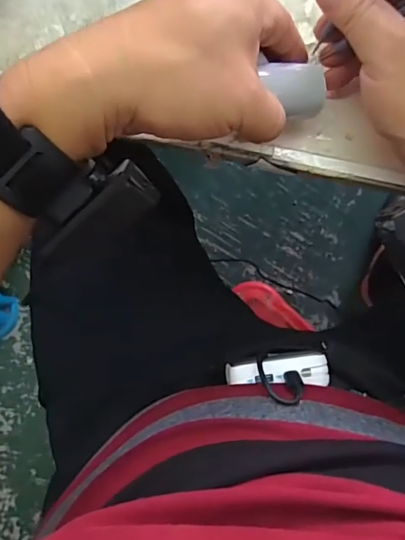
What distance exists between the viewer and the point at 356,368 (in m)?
0.379

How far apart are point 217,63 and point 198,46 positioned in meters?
0.011

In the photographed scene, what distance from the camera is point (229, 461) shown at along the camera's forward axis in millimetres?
271

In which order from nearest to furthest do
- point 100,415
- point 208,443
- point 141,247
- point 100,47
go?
1. point 100,47
2. point 208,443
3. point 100,415
4. point 141,247

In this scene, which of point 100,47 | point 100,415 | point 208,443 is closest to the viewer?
point 100,47

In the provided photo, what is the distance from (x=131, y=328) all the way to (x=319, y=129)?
0.278 m

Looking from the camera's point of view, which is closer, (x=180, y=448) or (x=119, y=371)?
(x=180, y=448)

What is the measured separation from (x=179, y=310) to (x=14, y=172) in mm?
321

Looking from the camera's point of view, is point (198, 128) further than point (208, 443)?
No

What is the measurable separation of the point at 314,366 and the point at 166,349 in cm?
21.2

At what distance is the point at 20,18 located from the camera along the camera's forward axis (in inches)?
13.52

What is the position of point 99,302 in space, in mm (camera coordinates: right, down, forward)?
(-101, 32, 469)

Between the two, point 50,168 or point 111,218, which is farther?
point 111,218

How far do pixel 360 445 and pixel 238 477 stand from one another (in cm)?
7.6

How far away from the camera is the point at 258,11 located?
0.763ft

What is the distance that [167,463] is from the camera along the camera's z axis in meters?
0.267

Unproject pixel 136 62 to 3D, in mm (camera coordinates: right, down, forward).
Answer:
(-28, -91, 206)

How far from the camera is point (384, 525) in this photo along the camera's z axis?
218mm

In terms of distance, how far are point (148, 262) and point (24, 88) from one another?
0.308 m

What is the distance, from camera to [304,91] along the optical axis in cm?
28.2

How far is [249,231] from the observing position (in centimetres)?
106.8

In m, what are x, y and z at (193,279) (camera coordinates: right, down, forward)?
(-0.009, 0.011, 0.522)

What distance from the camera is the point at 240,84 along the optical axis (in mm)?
218
